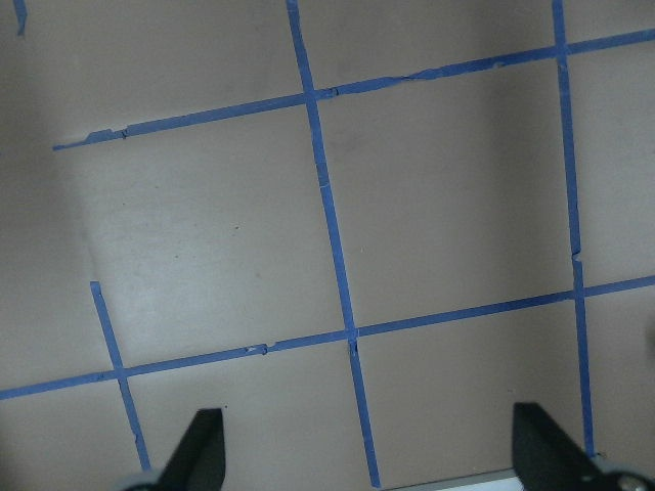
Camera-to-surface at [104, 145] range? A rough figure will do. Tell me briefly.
46 centimeters, roughly.
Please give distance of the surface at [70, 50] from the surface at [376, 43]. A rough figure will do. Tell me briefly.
Somewhere around 28 centimeters.
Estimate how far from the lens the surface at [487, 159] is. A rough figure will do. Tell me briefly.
46 centimeters or so.
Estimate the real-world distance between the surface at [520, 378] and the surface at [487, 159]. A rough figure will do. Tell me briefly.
I'd say 24 centimeters.
